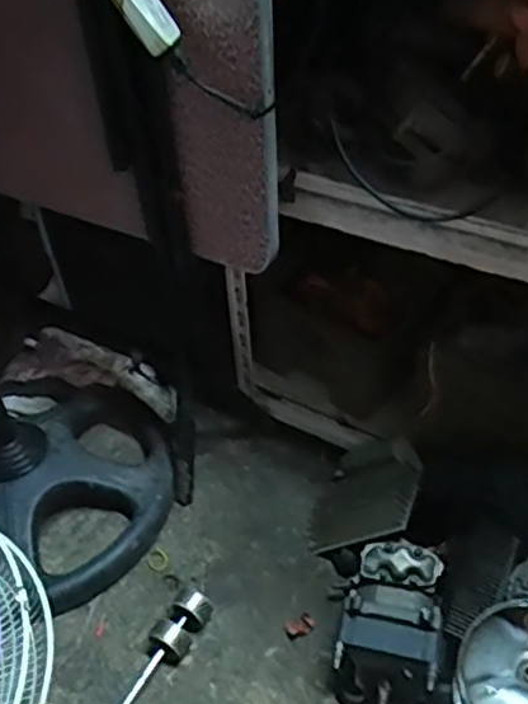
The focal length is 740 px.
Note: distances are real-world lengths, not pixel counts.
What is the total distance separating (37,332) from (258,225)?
598mm

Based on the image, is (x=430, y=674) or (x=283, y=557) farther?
(x=283, y=557)

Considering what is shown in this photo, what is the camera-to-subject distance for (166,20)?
67.5 centimetres

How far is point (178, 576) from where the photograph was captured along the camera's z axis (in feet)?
3.019

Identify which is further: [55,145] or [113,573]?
[55,145]

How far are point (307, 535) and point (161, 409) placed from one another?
1.046 ft

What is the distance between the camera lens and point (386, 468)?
0.918 meters

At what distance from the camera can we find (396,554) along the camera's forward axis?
763 mm

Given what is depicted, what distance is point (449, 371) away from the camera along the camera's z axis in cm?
88.8

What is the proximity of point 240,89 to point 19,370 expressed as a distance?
64.6cm

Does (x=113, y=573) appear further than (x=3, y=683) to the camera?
Yes

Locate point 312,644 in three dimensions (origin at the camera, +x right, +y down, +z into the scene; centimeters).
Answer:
(5.6, 33.8, 84.4)

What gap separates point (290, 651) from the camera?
33.06 inches

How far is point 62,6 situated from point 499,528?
77.3 cm

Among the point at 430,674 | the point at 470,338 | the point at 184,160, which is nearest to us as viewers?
the point at 430,674

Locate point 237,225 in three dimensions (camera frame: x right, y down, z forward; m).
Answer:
(-0.029, -0.136, 0.817)

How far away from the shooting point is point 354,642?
0.740m

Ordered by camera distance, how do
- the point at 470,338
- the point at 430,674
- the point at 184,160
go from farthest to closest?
1. the point at 470,338
2. the point at 184,160
3. the point at 430,674

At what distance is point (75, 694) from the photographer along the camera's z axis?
0.809 m

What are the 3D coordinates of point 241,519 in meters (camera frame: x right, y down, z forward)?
(-0.030, 0.228, 1.006)

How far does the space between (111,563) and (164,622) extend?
10.8cm

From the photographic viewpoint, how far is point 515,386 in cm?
84.6

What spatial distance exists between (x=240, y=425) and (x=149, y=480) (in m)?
0.195
